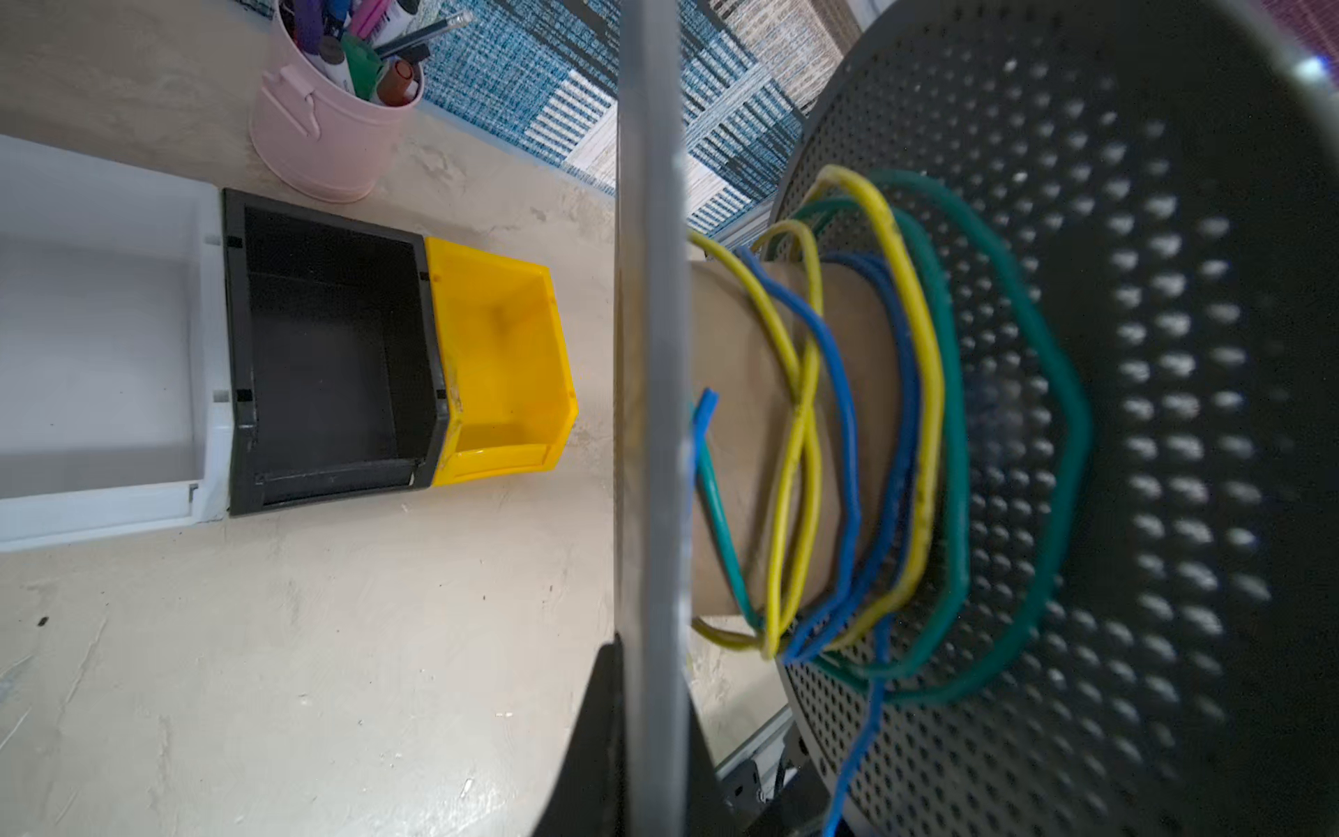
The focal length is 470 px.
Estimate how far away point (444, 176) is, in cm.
50.0
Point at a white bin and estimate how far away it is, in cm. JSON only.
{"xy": [114, 309], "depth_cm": 29.1}
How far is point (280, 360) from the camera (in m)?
0.346
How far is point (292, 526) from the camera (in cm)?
32.6
